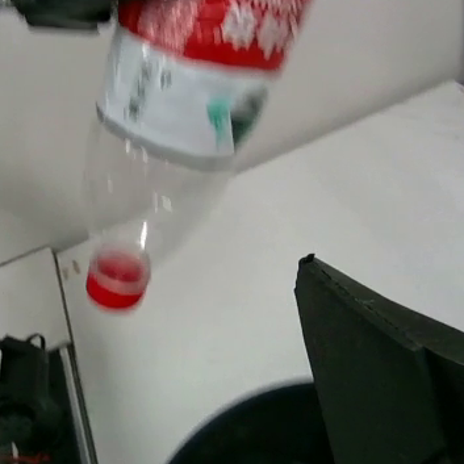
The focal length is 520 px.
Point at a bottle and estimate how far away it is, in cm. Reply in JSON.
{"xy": [200, 46], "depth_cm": 19.1}
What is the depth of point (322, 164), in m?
0.776
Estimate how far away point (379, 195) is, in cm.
70.6
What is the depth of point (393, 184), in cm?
71.1
